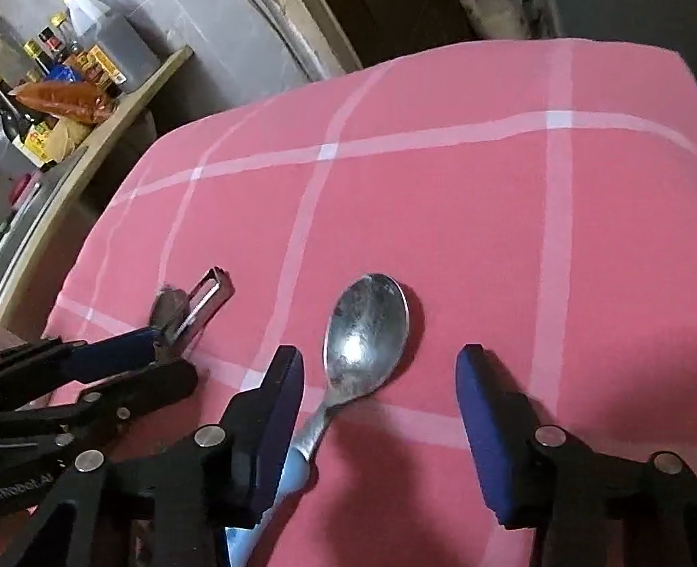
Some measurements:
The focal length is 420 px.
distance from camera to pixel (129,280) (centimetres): 24.8
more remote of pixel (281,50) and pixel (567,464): pixel (281,50)
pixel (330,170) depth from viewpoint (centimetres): 17.5
